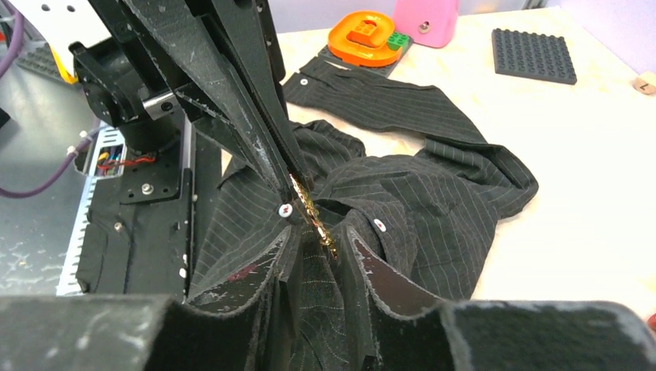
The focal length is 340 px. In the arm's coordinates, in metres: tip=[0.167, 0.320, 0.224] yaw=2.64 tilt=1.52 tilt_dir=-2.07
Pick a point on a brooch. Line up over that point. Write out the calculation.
Brooch: at (313, 212)
Where the gripper would land: (314, 342)
Gap right in the image ≈ -0.003 m
Gap up in the image ≈ 0.011 m
Image right, in the arm's axes = (cos(yaw), sin(yaw)) = (cos(2.64), sin(2.64)) = (-0.877, 0.481)
Image up, in the arm's axes = (-sin(yaw), cos(yaw)) = (-0.481, -0.877)
Move = gap right × image right + gap up × image up = -0.003 × (-0.877, 0.481) + 0.011 × (-0.481, -0.877) = (-0.003, -0.011) m
Target = tip + move = (0.167, 0.320) + (-0.003, -0.011) = (0.164, 0.309) m
Distance to move = √((-0.003)² + (-0.011)²) = 0.011 m
Lined up before moving (within 0.02 m)? 0.011 < 0.02, so yes
